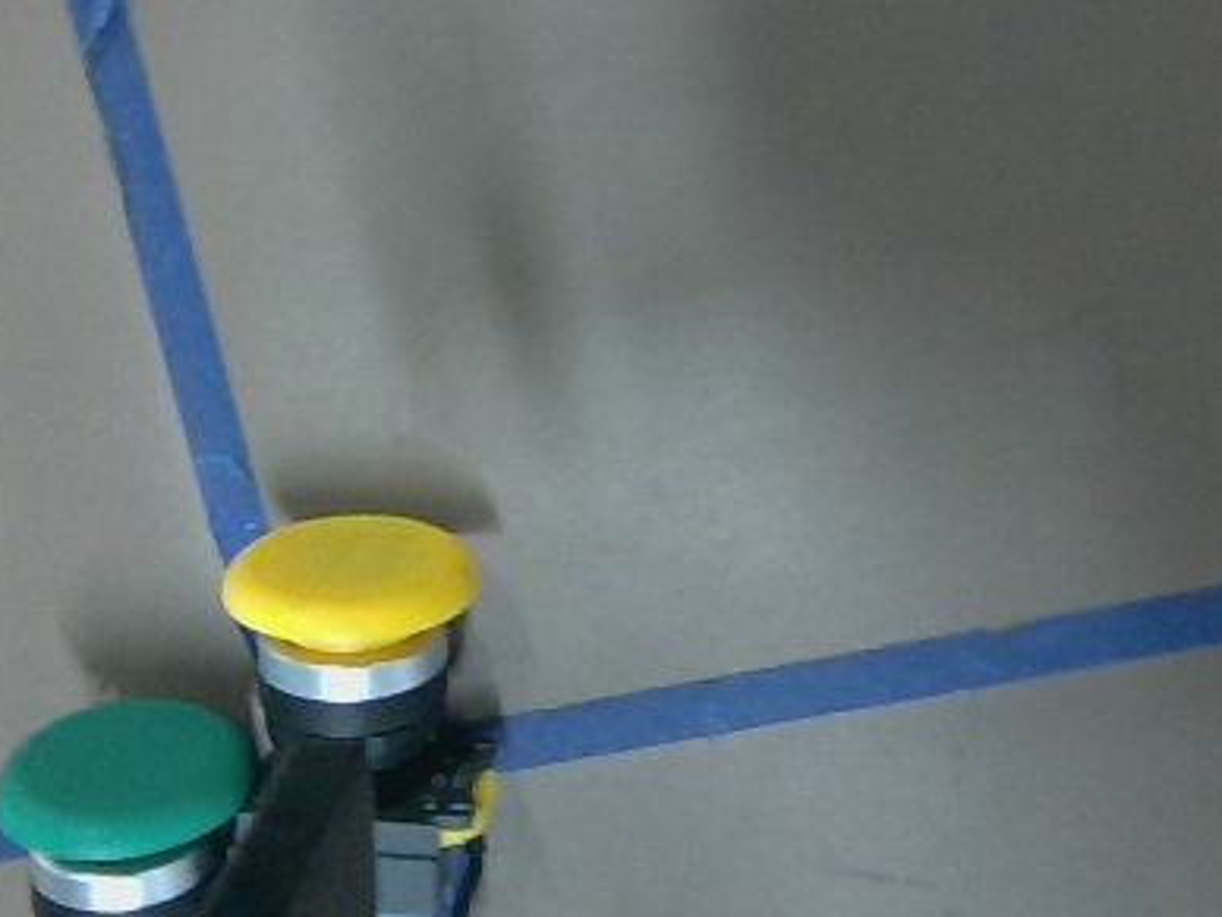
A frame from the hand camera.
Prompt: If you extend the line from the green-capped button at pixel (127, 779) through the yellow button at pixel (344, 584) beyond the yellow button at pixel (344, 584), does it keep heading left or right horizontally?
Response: right

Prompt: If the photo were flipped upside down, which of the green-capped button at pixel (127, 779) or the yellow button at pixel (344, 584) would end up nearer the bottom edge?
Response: the yellow button

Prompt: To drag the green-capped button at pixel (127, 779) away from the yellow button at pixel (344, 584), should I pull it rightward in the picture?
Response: no

